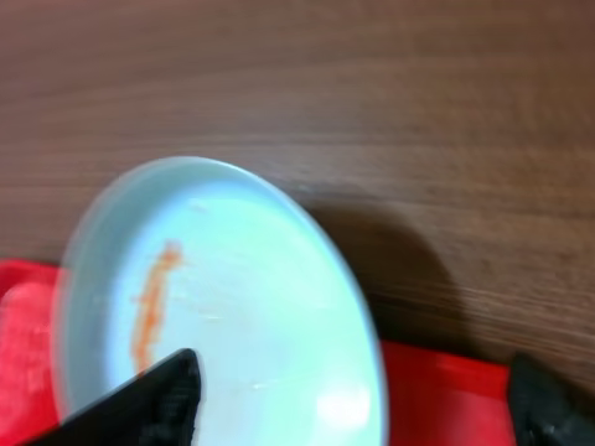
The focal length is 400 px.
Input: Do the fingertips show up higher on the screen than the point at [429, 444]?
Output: yes
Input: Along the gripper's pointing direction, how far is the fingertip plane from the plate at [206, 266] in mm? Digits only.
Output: 93
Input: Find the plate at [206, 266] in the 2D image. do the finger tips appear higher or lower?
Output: lower
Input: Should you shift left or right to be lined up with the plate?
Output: left
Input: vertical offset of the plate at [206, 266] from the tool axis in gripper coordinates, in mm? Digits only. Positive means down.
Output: 28
